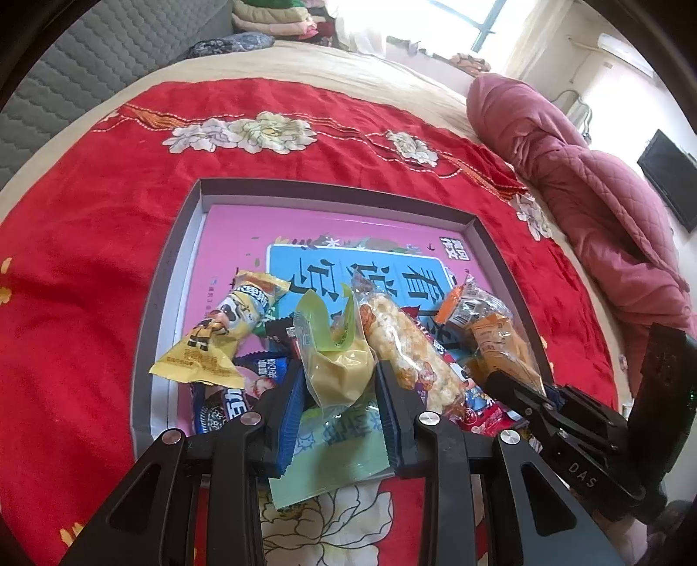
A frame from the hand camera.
Is the camera closer to point (309, 212) than to point (336, 457)? Return a boolean.
false
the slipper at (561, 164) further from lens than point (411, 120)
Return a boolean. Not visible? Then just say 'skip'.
skip
Is the gap between the camera and the green-and-yellow packet smaller than 200mm? Return a boolean. Not visible? Then just say 'skip'.
true
Any yellow cartoon packet in view? Return a boolean.
true
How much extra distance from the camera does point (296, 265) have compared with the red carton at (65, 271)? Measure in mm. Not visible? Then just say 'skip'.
skip
At which pixel can you see a pale green packet, and how far away, in mm? Not visible? Then just say 'skip'.
(336, 453), 106mm
In this photo, does the grey shallow box at (168, 278) lie less than 210mm from the point the shot was taken from? Return a boolean. Not visible? Then just say 'skip'.
true
does the camera sit more than 50mm from point (549, 426)
Return a boolean.
true
